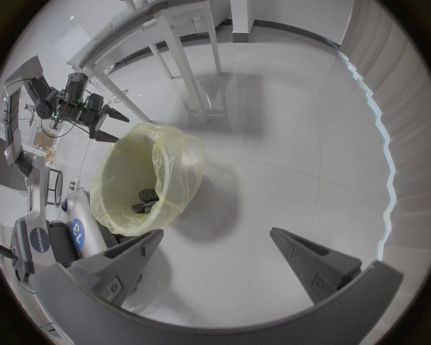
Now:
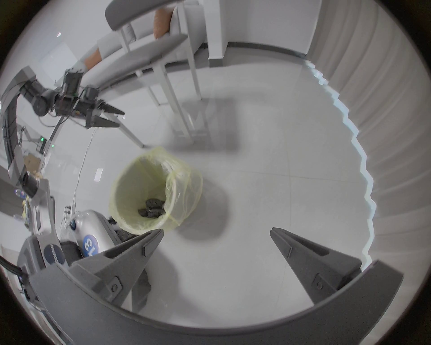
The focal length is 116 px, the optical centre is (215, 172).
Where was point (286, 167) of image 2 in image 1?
[316, 166]
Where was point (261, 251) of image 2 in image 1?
[269, 261]
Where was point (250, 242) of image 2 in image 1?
[260, 250]
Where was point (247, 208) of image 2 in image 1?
[263, 209]
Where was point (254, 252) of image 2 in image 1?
[262, 262]
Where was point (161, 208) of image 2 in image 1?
[157, 199]
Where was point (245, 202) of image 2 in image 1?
[262, 202]
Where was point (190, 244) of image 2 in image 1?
[189, 242]
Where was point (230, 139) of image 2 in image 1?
[252, 122]
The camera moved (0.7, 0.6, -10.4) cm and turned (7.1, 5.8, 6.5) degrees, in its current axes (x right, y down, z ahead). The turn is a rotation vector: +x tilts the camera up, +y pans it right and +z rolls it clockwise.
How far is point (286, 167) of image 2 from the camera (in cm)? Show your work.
Same point in image 1: (316, 166)
Lens distortion: too large to triangulate
Depth ≈ 51.9 cm
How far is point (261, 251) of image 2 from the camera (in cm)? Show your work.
Same point in image 1: (269, 261)
Lens distortion: too large to triangulate
Depth ≈ 41.6 cm
